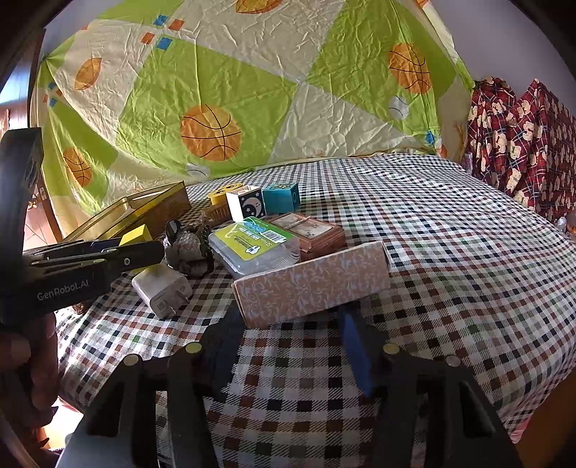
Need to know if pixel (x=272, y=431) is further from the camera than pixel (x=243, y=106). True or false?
false
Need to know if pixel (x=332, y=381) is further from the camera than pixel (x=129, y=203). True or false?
false
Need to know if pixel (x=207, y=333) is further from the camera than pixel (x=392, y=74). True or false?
false
